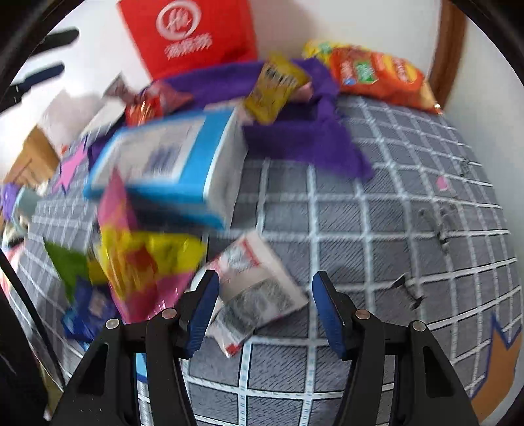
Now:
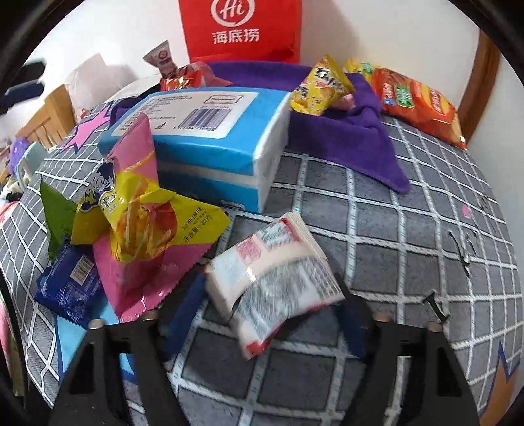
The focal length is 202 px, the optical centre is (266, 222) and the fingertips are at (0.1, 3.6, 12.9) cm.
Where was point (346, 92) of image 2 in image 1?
[301, 84]
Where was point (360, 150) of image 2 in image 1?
[316, 147]
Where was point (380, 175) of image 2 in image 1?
[340, 167]
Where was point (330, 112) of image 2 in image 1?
[289, 106]
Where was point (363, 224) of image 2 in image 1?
[323, 222]
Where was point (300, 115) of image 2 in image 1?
[253, 126]
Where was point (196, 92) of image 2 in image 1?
[152, 130]
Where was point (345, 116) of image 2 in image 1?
[303, 109]
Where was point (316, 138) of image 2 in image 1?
[273, 143]
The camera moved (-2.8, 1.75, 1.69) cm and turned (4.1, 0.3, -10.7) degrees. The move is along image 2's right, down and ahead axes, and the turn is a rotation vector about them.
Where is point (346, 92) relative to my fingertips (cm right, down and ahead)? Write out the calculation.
In image 1: (301, 84)
Lens distortion: too large to triangulate
Estimated depth ~ 19.7 cm
Right of the camera ~ 9.9 cm
Down from the camera ~ -16.1 cm
Offset = (right, down, depth) - fingertips = (9.9, -16.1, 19.7) - (0.1, 3.6, 12.9) = (9.8, -19.7, 6.8) cm
Between the fingers? no
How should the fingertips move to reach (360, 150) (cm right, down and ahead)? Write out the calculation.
In image 1: (316, 147)
Lens distortion: too large to triangulate
Estimated depth ~ 15.6 cm
Right of the camera ~ 8.3 cm
Down from the camera ~ -6.4 cm
Offset = (right, down, depth) - fingertips = (8.3, -6.4, 15.6) - (0.1, 3.6, 12.9) = (8.2, -10.0, 2.7) cm
Between the fingers? no
